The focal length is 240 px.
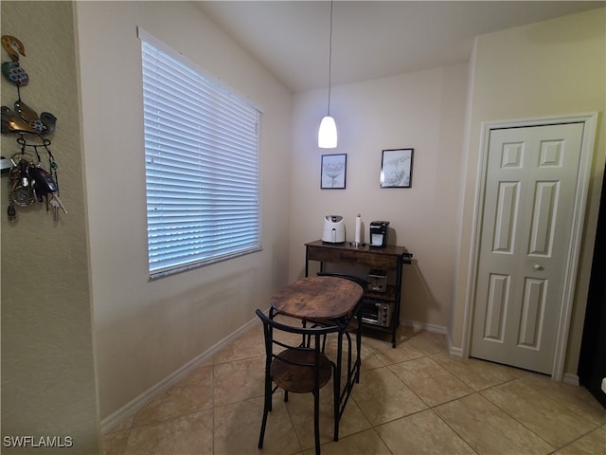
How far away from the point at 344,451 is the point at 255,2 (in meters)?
3.00

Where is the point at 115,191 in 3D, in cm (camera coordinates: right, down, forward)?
(-112, -21, 144)

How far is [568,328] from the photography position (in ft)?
6.32

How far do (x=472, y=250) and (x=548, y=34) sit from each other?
1.77 meters

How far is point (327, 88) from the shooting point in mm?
2992

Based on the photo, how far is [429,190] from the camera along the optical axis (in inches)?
104

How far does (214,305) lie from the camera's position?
7.23ft

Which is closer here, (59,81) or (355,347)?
(59,81)

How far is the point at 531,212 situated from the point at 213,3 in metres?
2.99

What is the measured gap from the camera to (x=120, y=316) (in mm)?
1488

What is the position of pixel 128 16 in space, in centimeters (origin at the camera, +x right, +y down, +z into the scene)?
(-104, -125, 142)

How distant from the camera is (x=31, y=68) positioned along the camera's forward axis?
61 cm

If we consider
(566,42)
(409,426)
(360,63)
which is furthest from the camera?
(360,63)

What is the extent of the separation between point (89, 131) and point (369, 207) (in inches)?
101

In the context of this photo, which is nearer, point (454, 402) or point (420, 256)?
point (454, 402)

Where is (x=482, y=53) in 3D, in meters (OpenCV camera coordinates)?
(1.53, -1.48, 2.04)

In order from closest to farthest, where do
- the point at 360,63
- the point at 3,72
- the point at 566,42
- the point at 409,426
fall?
the point at 3,72, the point at 409,426, the point at 566,42, the point at 360,63

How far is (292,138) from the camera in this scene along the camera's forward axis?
10.7 ft

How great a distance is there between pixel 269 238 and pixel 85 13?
2241 millimetres

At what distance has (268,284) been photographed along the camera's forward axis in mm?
2994

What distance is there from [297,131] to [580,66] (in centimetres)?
258

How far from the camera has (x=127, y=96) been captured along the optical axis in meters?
1.46

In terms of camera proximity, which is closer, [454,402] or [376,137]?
[454,402]
